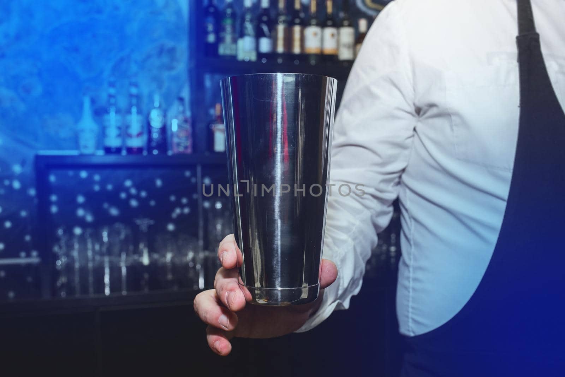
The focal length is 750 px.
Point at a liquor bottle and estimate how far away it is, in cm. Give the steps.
Pixel: (112, 123)
Edge pixels: (111, 80), (113, 153)
Span in the image = √((113 − 111)² + (153 − 80)²) = 73 px
True span ≈ 30.0 cm
Distance = focal length × true span / span in the image = 750 × 30.0 / 73 = 308.2 cm
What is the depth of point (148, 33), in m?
3.48
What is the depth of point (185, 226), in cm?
362.0
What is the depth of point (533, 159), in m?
1.50
